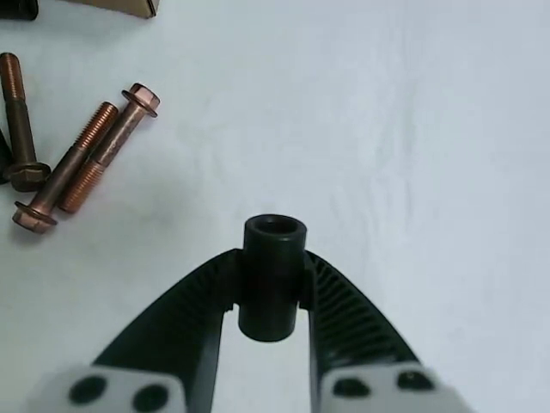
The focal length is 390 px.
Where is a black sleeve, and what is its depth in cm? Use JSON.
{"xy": [272, 259], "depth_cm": 12.2}
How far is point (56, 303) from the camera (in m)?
0.19
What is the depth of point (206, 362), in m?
0.09
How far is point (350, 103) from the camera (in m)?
0.22
